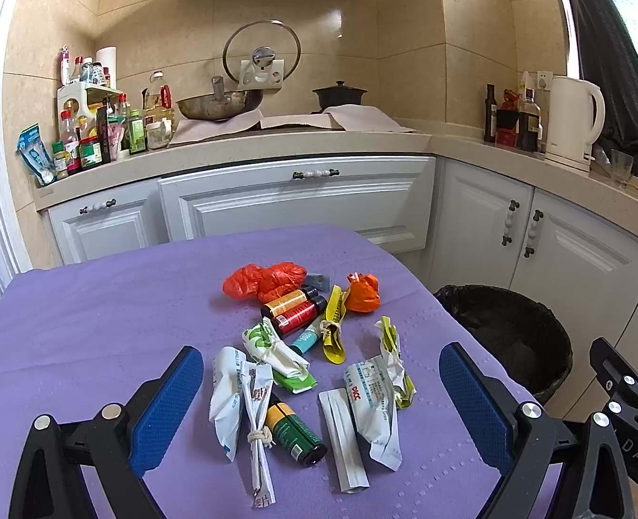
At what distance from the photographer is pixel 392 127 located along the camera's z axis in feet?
2.895

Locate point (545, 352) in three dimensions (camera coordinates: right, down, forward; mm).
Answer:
(409, 165, 387)

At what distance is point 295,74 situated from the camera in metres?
1.111

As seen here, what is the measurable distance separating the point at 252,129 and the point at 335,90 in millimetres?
389

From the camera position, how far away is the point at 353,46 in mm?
1113

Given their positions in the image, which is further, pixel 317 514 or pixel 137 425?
pixel 317 514

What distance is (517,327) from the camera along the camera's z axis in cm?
45.9

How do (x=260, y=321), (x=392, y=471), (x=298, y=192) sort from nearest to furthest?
(x=392, y=471), (x=260, y=321), (x=298, y=192)

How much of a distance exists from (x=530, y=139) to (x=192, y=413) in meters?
1.132

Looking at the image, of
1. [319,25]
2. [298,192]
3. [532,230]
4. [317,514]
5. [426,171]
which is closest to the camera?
[317,514]

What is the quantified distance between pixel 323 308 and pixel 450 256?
0.693 metres

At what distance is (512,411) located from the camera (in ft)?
0.206

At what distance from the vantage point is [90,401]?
0.196 m

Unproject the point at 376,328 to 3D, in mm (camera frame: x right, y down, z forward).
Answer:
(62, 74, 304)

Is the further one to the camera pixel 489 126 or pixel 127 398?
pixel 489 126

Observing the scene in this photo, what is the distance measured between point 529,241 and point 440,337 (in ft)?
1.505

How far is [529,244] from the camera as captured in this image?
544 millimetres

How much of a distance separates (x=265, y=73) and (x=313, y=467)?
1260mm

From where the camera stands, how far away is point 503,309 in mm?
480

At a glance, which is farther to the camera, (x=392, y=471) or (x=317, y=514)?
(x=392, y=471)

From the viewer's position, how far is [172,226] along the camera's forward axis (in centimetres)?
66.8

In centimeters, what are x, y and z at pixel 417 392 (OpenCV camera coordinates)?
(8.6, 11.6, 22.6)

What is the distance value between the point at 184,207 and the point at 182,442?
0.596 metres
